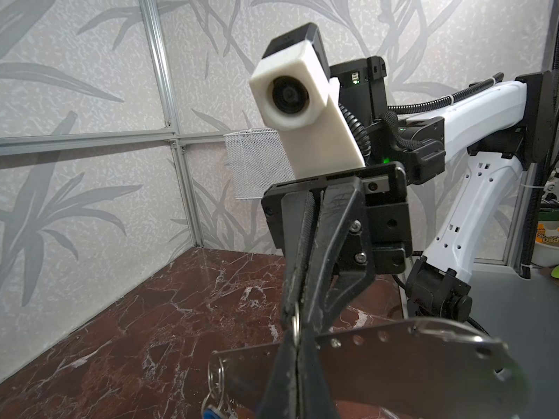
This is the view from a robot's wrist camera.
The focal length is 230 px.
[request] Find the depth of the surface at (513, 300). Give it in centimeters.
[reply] 47.9
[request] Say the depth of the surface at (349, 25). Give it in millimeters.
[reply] 580
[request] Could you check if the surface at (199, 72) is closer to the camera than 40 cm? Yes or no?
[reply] No
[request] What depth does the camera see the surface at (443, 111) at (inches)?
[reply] 10.6
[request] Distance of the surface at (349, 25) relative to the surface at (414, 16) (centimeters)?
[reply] 14.9
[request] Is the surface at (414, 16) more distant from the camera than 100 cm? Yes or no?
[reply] No
